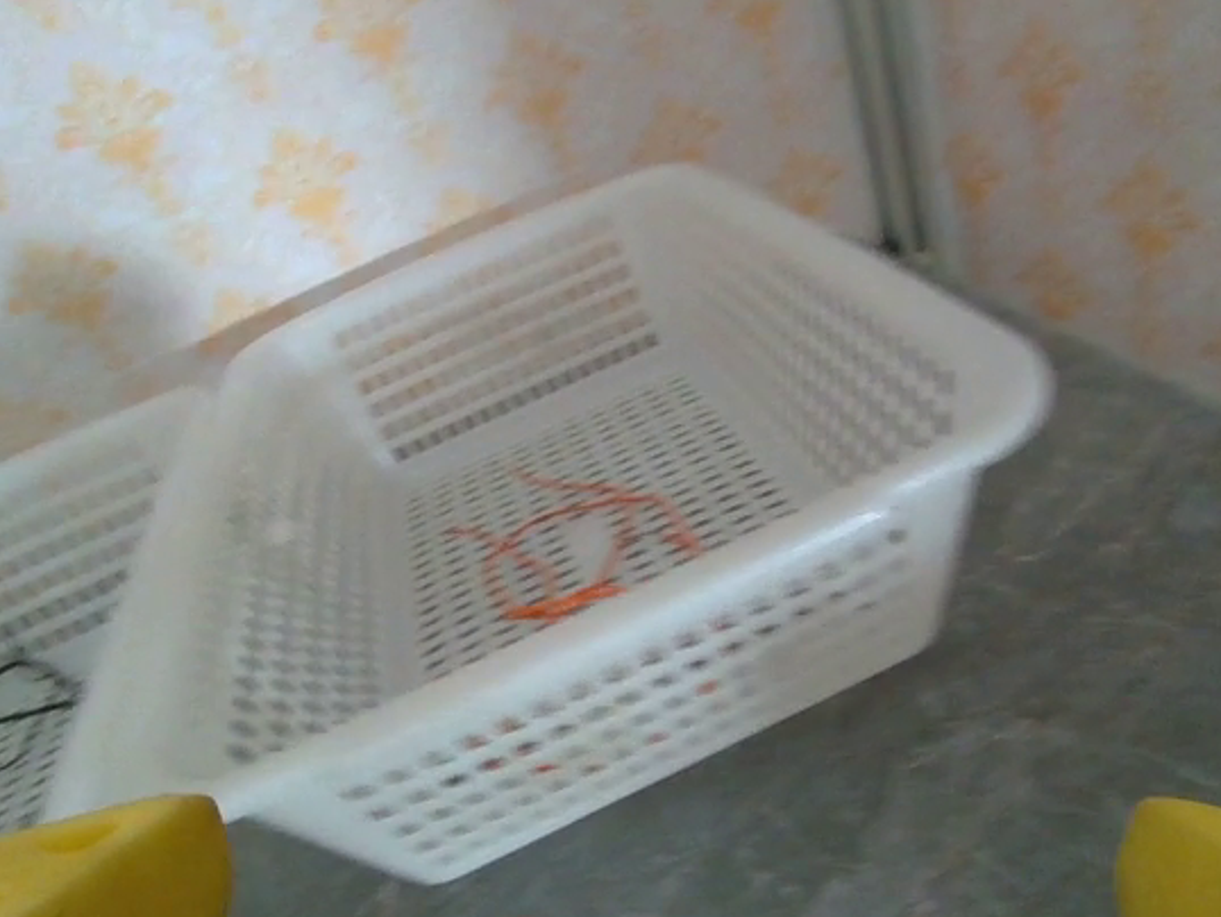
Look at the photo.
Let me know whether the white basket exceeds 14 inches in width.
No.
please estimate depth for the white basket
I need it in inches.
Around 9.6 inches.
